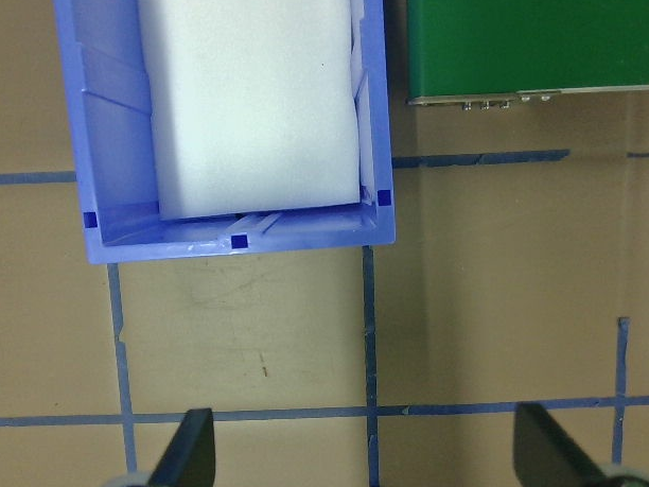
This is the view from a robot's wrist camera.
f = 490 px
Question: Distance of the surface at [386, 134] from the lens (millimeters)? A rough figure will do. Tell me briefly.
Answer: I'd estimate 309 mm.

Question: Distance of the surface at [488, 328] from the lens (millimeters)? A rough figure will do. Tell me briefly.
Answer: I'd estimate 470 mm.

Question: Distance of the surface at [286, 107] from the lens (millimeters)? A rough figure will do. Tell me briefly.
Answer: I'd estimate 409 mm.

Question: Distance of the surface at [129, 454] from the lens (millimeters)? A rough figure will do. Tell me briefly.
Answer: I'd estimate 498 mm.

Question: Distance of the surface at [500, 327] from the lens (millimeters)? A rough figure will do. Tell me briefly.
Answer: I'd estimate 469 mm.

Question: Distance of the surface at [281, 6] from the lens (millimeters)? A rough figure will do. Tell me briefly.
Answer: I'd estimate 398 mm.

